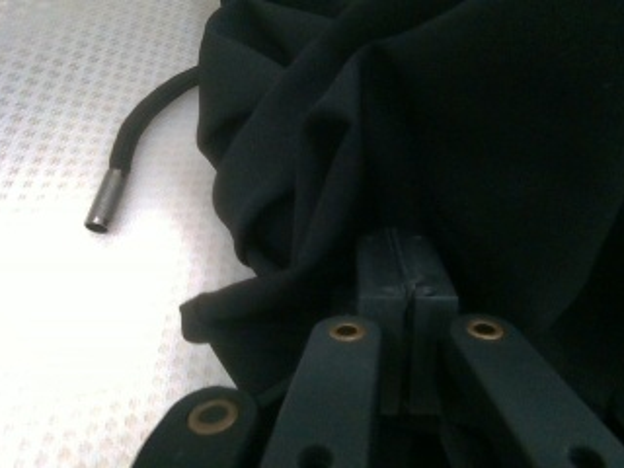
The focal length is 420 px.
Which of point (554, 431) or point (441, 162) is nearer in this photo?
point (554, 431)

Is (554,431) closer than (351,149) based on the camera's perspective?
Yes

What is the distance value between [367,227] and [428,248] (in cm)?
1.6

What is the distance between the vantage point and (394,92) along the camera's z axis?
0.088 metres

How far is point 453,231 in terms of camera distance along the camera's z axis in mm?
94

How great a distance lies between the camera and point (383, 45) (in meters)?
0.084

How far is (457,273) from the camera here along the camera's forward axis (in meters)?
0.095

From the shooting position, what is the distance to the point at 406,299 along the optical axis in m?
0.076

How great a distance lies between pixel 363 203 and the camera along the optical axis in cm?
9.6

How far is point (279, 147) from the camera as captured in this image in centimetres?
11.6

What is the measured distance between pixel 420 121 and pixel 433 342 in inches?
1.82

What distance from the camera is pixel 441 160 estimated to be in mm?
92

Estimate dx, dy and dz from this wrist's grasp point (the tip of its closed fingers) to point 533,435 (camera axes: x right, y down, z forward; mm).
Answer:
(9, 17, -61)

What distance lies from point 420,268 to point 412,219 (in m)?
0.018

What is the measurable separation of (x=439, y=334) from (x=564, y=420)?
2.6 cm

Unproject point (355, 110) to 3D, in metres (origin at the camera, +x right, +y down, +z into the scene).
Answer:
(0.009, -0.025, 0.086)

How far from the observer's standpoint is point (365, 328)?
7.0 cm

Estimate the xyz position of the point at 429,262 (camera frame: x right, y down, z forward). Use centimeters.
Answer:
(2.4, 0.6, 8.5)

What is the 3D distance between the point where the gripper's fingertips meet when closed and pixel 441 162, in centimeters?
3.3

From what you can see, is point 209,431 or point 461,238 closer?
point 209,431

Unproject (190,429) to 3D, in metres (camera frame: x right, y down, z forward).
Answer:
(-0.015, 0.025, 0.055)

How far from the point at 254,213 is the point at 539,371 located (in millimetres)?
86
